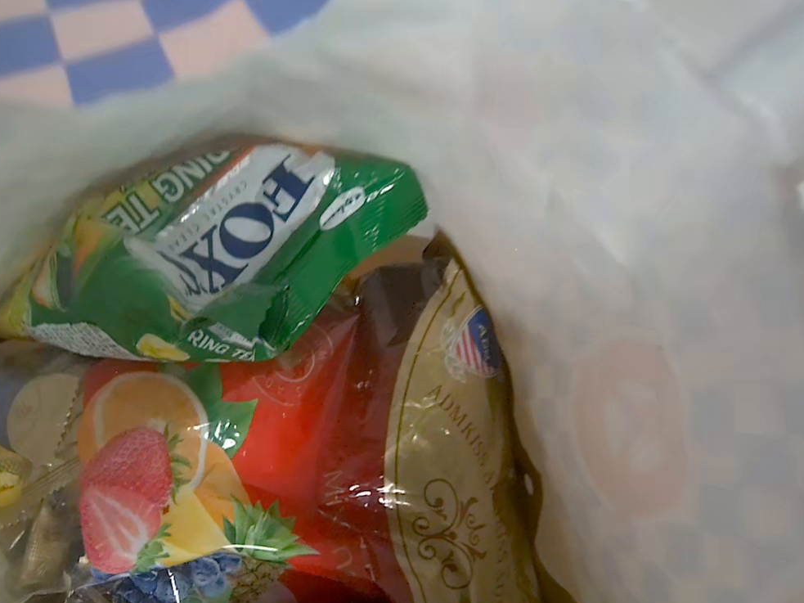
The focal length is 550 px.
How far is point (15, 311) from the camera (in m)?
0.205
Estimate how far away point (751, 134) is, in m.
0.100
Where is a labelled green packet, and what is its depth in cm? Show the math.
Pixel: (197, 264)
Edges: (202, 153), (202, 360)
Apparent span = 360 - 153 = 207 px
Actual span ≈ 7.2 cm
Depth = focal length · actual span / apparent span = 550 · 7.2 / 207 = 19.1 cm
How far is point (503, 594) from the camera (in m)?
0.221
